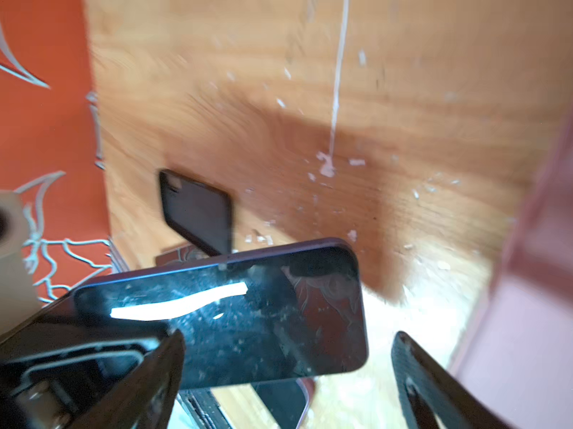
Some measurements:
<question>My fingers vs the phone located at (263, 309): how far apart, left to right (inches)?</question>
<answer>Taken left-right from the claw, the phone located at (263, 309) is located 0.4 in to the left.</answer>
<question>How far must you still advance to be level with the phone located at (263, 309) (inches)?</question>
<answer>The along-axis distance from the fingertips to the phone located at (263, 309) works out to 0.9 in.</answer>
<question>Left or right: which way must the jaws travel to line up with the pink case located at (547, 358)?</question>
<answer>In this image, the pink case sits on the gripper's right.</answer>
